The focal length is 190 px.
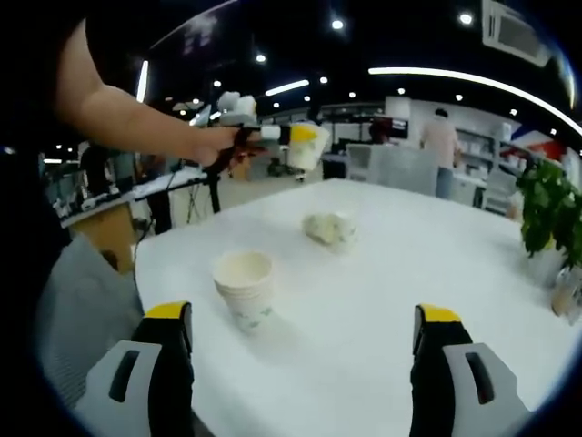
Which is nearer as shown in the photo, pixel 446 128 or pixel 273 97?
pixel 446 128

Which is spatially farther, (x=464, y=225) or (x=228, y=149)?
(x=464, y=225)

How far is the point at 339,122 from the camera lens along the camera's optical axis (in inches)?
210.02

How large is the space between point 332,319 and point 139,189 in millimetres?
746

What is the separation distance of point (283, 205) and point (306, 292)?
481mm

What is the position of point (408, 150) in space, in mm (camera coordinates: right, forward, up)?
(650, 967, 424)

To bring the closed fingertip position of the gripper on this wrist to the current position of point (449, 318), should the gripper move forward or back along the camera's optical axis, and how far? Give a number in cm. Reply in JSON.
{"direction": "back", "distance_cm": 5.8}

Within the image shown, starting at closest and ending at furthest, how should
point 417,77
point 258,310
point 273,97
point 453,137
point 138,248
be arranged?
1. point 258,310
2. point 138,248
3. point 453,137
4. point 417,77
5. point 273,97

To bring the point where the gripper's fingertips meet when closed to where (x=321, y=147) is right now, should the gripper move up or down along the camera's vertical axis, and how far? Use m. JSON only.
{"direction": "up", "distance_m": 0.195}

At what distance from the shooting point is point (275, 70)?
10.809 ft

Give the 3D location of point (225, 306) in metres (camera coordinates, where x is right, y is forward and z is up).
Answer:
(-0.119, 0.272, -0.136)

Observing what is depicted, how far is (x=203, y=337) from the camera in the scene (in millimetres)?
210

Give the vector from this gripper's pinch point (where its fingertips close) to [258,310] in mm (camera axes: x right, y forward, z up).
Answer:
(-60, 78, -49)

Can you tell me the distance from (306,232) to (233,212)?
1.086 feet

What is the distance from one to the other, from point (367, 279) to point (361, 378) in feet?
0.637

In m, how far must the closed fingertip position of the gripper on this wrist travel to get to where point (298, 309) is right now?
0.164

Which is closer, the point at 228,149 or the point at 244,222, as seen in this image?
the point at 228,149

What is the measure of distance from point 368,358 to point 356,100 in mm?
6186

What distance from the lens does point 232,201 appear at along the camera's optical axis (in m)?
3.666

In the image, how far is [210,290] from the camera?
0.302m

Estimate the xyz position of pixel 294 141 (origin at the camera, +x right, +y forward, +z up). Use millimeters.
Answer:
(-10, 319, 141)

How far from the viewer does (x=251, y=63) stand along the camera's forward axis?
9.245 feet

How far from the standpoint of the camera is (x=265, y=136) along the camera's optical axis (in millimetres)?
298

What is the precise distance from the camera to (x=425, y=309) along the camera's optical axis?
0.085m

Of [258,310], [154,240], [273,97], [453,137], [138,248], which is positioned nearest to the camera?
[258,310]

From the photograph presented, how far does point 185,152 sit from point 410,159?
1.122 m

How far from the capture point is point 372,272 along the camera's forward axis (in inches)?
13.70
